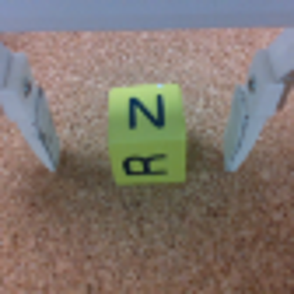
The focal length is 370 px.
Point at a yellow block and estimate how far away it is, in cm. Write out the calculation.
Position in the image: (148, 134)
Edge pixels: (110, 134), (183, 134)
Apparent span = 183 - 110 = 73 px
Physical span ≈ 3.1 cm
Distance = focal length * physical span / apparent span = 370 * 3.1 / 73 = 15.7 cm
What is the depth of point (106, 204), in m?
0.168
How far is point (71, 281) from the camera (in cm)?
14.8
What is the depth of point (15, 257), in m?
0.154
